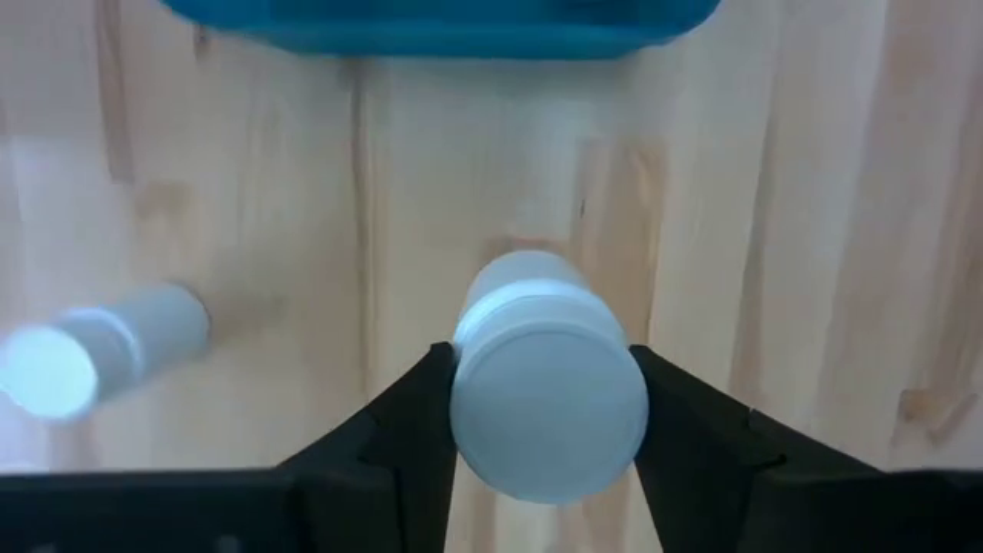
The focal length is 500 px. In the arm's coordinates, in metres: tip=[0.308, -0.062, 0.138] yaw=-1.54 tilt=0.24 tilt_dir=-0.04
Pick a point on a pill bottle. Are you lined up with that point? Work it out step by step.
Pill bottle: at (547, 390)
Going straight down, the gripper lands at: (541, 368)
Offset right in the picture: about -0.001 m
Offset up in the picture: about 0.002 m
Picture right, in the arm's axes = (cos(yaw), sin(yaw)) = (cos(-1.54), sin(-1.54)) = (0.031, -1.000)
Picture up, in the arm's axes = (-sin(yaw), cos(yaw)) = (1.000, 0.031)
Move = offset right * picture right + offset up * picture up = -0.001 * (0.031, -1.000) + 0.002 * (1.000, 0.031) = (0.002, 0.001) m
Target = tip + move = (0.308, -0.062) + (0.002, 0.001) = (0.310, -0.061) m
Length of the move = sqrt(0.002^2 + 0.001^2) = 0.002 m
Lined up (within 0.02 m)? 0.002 < 0.02, so yes
